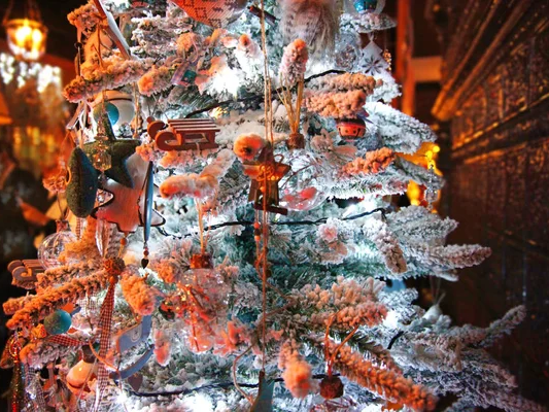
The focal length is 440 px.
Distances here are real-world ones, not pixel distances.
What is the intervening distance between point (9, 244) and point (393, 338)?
217 cm

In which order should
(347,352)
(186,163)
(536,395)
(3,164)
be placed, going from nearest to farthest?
1. (347,352)
2. (186,163)
3. (536,395)
4. (3,164)

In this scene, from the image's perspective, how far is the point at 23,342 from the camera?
0.75 metres

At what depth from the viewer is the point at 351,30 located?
0.84m

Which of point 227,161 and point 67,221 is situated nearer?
point 227,161

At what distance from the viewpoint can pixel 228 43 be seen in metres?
0.73

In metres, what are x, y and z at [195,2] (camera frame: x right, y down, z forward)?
(-0.11, -0.29, 0.63)

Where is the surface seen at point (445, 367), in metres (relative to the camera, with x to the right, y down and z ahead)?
(0.29, 0.27, 0.74)

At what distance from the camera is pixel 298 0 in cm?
69

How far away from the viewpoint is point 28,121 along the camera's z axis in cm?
300

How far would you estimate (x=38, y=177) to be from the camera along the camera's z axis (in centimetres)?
302

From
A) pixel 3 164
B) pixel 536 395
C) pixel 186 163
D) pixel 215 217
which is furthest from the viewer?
pixel 3 164

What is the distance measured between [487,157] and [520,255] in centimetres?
81

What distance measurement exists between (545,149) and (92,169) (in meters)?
1.21

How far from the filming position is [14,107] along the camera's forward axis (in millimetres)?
2863

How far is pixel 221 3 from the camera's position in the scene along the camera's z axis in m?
0.64

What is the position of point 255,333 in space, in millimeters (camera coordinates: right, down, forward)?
(-26, 177, 613)

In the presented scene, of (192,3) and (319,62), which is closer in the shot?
(192,3)

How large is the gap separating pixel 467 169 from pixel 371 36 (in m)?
2.24

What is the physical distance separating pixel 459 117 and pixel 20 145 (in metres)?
3.00

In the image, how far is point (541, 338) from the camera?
1.25 meters

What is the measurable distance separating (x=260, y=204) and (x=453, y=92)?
3.02 m
